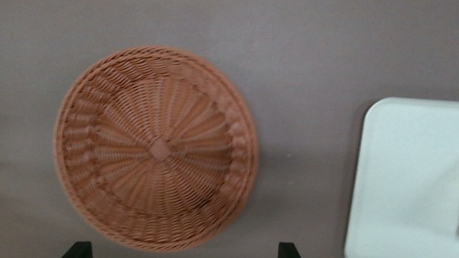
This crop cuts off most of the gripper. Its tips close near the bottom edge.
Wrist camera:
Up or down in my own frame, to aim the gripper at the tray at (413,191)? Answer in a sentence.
In the tool frame, pointing straight at the tray at (413,191) requires the gripper to move down.
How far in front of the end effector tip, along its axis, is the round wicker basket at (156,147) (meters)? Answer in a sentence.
Counting only the direction the gripper points, the round wicker basket at (156,147) is ahead of the jaw tips by 0.324 meters.
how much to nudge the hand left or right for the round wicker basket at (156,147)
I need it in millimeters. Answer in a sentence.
Centering the tool tip on the round wicker basket at (156,147) calls for a sideways translation of 70 millimeters left.
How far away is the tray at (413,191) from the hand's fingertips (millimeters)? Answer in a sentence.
The gap from the gripper tips to the tray at (413,191) is around 439 millimeters.
